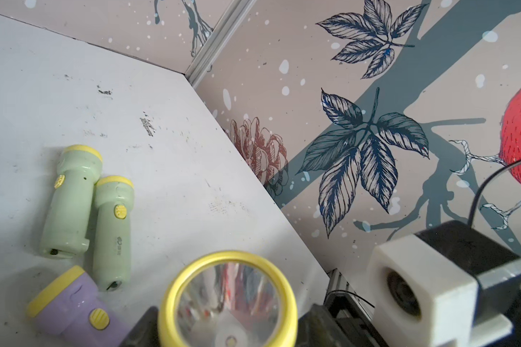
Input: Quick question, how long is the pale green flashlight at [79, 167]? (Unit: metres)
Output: approx. 0.122 m
